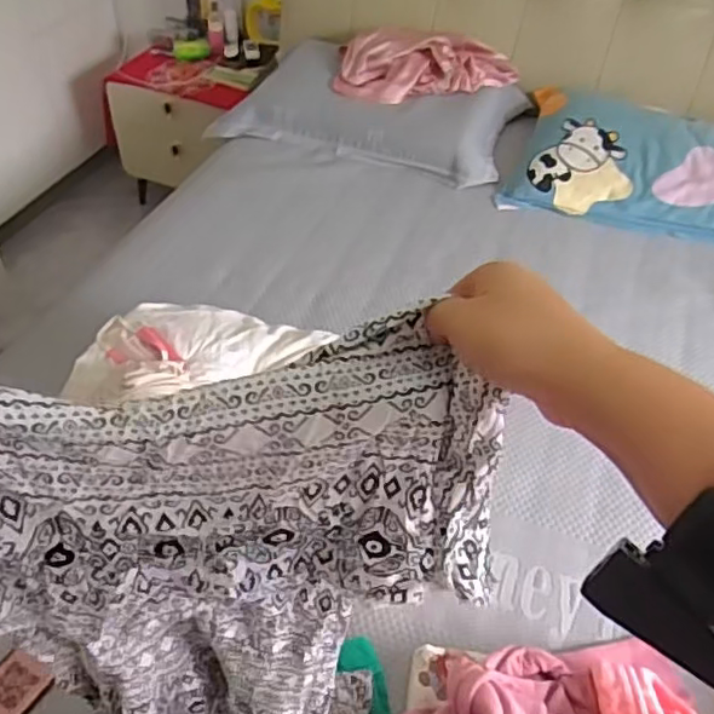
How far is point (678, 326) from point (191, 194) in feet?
3.478

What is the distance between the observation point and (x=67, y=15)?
87.04 inches

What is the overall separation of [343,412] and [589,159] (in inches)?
57.29

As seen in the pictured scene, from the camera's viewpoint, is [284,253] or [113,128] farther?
[113,128]

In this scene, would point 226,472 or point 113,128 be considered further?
point 113,128

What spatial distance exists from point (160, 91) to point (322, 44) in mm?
550

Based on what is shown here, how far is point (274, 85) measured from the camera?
5.960 feet

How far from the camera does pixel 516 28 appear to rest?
5.937 feet

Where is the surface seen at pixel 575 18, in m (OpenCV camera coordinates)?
(0.528, -0.817, 1.758)

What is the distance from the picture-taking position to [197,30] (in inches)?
91.53

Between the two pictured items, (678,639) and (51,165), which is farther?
(51,165)

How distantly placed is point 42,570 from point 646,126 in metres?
1.646

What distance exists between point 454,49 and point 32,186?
1.362 meters

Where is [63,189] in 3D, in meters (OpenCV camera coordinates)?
(-0.962, -0.549, 2.384)

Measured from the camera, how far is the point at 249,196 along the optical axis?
5.321ft

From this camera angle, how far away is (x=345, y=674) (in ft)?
2.800

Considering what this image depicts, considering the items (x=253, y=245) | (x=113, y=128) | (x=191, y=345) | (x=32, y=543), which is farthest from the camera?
(x=113, y=128)

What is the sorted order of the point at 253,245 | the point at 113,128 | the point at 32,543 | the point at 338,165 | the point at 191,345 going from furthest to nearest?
the point at 113,128 → the point at 338,165 → the point at 253,245 → the point at 191,345 → the point at 32,543

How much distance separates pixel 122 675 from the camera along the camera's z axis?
0.555m

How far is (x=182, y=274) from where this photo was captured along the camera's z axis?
4.752 ft

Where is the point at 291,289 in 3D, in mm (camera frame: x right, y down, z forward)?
(-132, -134, 1451)

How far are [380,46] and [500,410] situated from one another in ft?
5.326

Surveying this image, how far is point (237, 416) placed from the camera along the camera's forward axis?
37.3 centimetres
